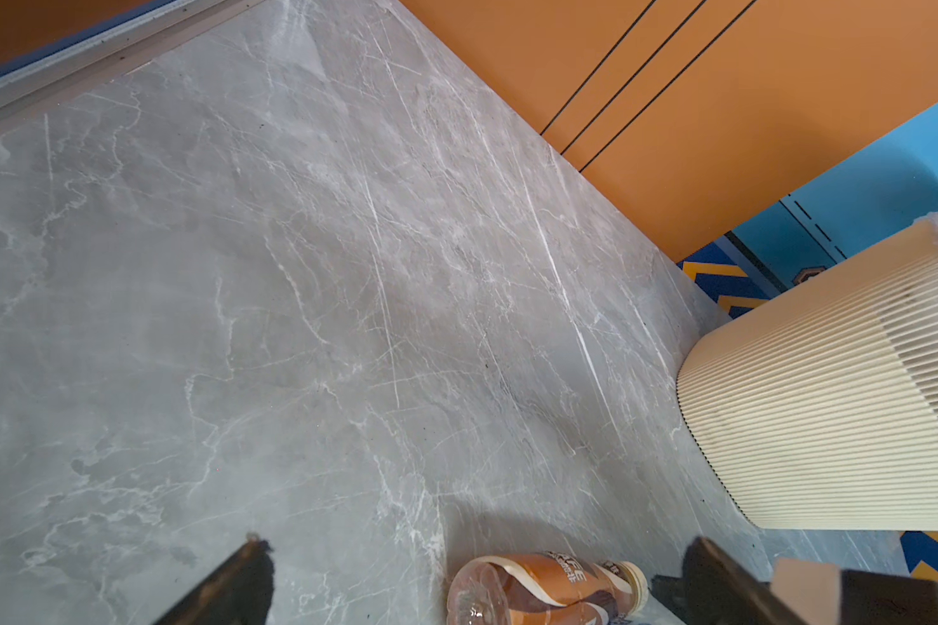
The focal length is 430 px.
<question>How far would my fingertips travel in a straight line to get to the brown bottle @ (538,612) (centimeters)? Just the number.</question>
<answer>17.7</answer>
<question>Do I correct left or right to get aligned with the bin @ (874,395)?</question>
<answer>right</answer>
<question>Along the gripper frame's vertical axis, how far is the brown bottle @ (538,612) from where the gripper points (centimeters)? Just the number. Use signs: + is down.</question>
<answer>15.3</answer>
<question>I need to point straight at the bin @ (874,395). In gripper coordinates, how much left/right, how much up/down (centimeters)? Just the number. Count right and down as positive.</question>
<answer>(32.9, 12.1)</answer>
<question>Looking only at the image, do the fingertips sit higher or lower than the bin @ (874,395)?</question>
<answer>lower</answer>
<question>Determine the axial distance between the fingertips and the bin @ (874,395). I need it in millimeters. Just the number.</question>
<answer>222</answer>
